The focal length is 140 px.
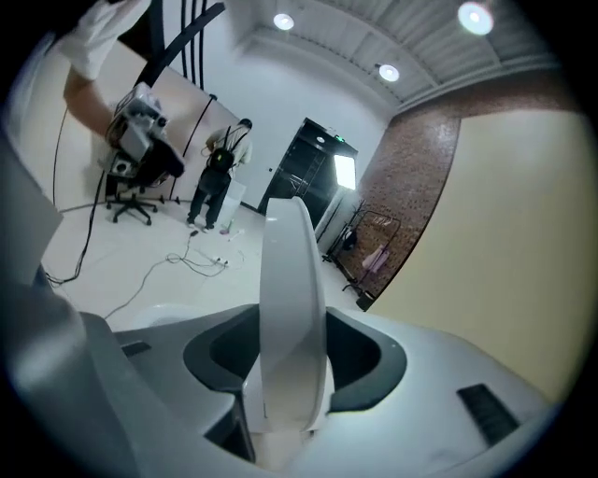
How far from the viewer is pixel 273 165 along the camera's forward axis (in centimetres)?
369.5

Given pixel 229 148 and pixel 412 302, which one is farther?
pixel 229 148

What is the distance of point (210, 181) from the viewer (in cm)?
134.8

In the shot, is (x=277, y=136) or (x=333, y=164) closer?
(x=277, y=136)

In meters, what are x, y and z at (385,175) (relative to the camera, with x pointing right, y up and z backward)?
(2.205, 1.542, -2.978)

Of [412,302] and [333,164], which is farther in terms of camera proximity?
[333,164]

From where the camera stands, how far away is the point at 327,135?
3543mm

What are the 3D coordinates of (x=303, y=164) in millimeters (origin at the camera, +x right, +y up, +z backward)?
(203, 2105, -3814)

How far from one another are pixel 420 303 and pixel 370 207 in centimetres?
316.7

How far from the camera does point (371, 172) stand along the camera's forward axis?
357.9 cm

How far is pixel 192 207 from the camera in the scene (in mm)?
1500

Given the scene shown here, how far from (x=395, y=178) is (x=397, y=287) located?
3146mm

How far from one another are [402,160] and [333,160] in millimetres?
1925

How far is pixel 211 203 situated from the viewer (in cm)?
159.0

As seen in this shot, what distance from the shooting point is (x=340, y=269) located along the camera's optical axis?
3.14 m

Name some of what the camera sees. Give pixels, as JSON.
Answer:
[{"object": "toilet lid", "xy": [295, 300]}]

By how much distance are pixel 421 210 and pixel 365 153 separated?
2.97 m

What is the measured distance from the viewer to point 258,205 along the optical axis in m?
4.04
